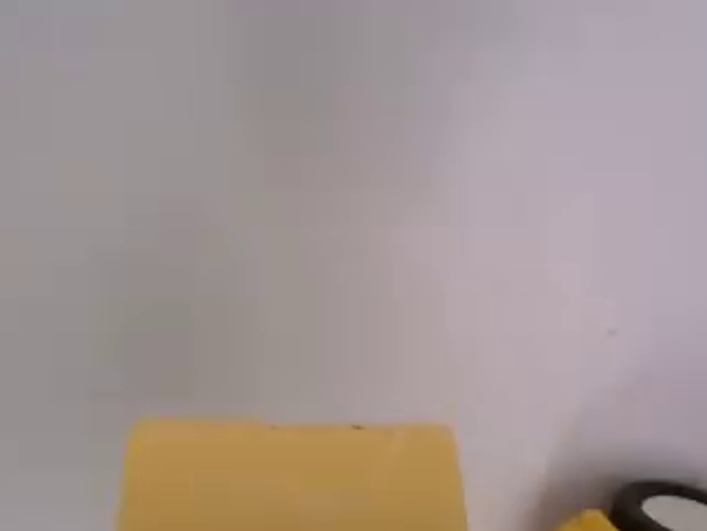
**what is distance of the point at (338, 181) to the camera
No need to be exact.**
0.15 m

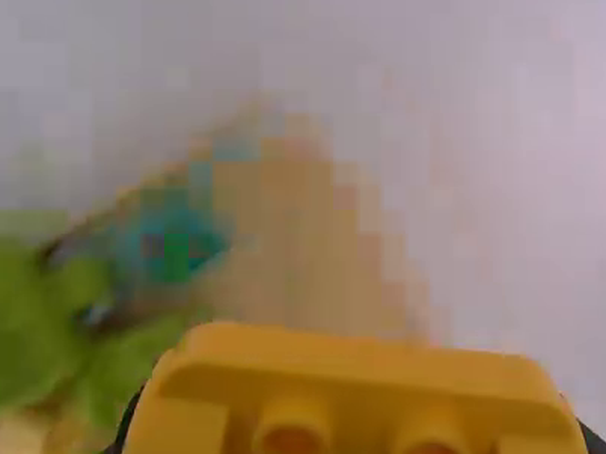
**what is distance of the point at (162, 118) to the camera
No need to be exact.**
0.24 m

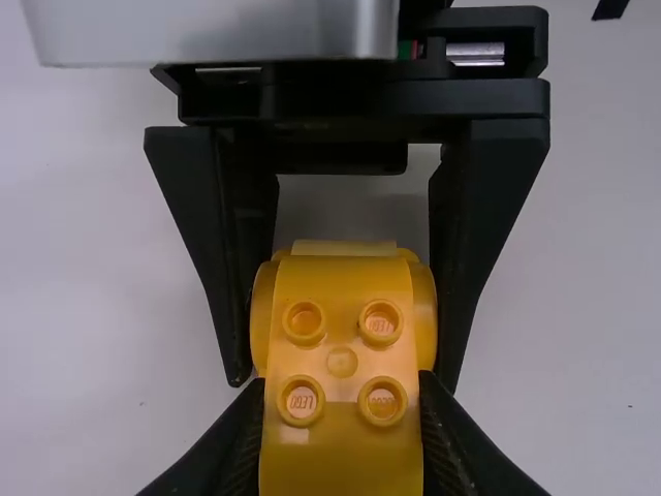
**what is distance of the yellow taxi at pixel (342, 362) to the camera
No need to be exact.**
0.08 m

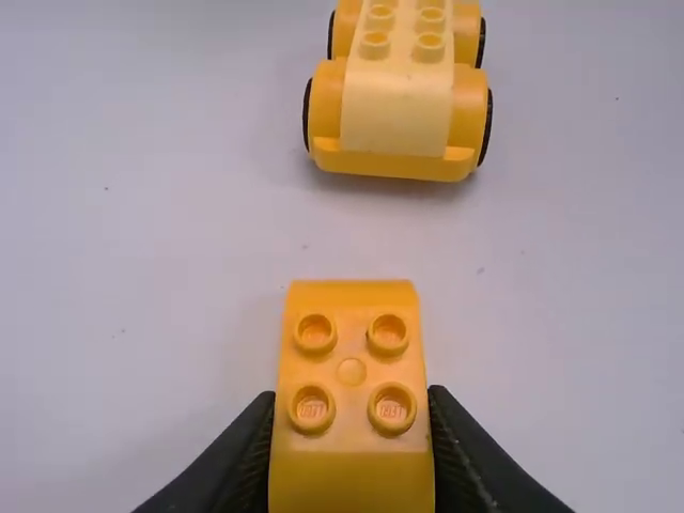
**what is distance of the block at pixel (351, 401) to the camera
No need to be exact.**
0.09 m

